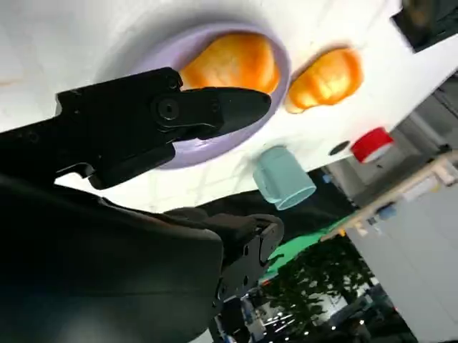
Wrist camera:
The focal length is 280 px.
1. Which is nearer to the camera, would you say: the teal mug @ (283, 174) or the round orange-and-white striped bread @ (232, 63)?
That would be the round orange-and-white striped bread.
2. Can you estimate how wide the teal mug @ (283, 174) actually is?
Approximately 9.3 cm.
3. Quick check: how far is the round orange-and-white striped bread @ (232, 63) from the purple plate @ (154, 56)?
About 6.9 cm apart.
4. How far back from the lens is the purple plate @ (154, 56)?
It's 21.4 cm away.
